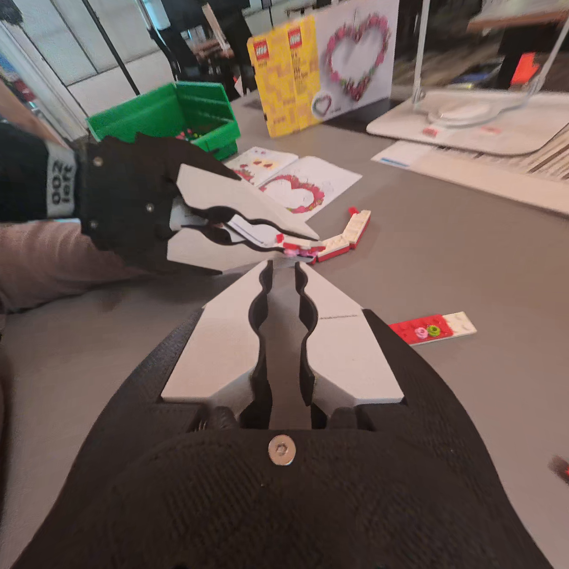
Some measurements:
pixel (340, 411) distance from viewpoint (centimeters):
6.0
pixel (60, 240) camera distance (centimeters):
25.7
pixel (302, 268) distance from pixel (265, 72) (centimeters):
42.8
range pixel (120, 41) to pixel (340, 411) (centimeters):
756.6
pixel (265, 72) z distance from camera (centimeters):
38.6
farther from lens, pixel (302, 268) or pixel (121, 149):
pixel (121, 149)
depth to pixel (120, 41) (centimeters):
478.1
